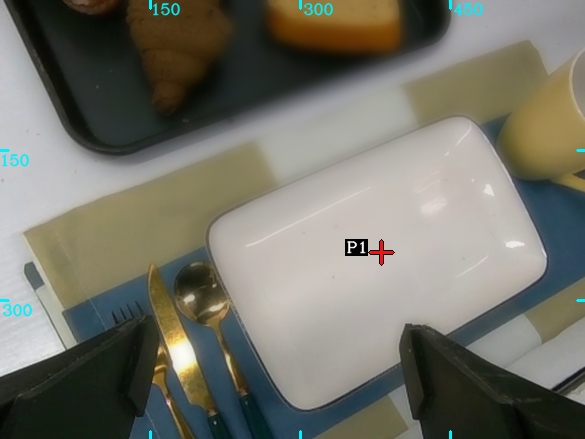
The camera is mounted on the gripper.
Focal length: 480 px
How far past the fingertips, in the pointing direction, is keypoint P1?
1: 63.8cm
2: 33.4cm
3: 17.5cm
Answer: 3
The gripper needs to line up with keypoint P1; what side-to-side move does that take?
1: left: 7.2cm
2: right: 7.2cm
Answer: 2
